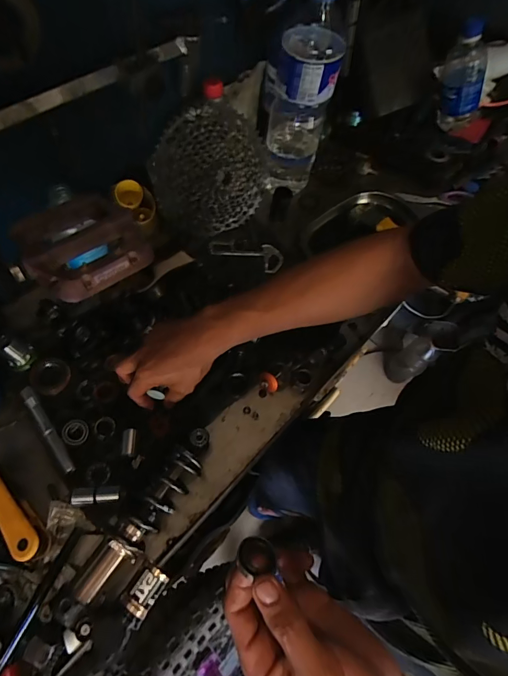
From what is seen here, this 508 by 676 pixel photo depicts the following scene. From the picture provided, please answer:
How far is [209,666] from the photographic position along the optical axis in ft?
2.679

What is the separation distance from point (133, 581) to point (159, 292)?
362 mm

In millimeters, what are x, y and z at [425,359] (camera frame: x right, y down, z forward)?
(534, 64, 1265)

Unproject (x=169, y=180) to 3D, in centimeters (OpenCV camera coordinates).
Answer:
(-13.1, -24.2, 56.6)

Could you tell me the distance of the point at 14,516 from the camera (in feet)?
1.337

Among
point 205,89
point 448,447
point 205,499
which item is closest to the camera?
point 448,447

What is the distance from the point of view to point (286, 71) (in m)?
0.534

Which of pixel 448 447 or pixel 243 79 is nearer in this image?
pixel 448 447

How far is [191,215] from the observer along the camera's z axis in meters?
0.603

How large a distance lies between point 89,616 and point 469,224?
49.3 cm

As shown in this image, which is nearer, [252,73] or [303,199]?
[252,73]

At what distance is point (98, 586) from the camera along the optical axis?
0.384 meters

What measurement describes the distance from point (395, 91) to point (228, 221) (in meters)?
0.449

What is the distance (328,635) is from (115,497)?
263 mm

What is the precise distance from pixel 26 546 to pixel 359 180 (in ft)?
2.544

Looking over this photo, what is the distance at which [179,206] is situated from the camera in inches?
23.22

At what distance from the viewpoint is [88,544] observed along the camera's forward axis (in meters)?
0.439

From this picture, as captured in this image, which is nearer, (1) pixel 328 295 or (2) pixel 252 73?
(1) pixel 328 295

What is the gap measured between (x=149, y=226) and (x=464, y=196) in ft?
1.895

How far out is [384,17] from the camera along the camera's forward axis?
2.224 feet

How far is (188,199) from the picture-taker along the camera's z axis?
590mm

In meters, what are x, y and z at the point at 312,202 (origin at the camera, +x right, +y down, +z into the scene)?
(0.105, -0.253, 0.712)

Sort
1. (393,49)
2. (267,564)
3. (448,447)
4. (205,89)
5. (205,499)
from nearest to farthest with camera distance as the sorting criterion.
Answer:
(267,564) → (448,447) → (205,499) → (205,89) → (393,49)
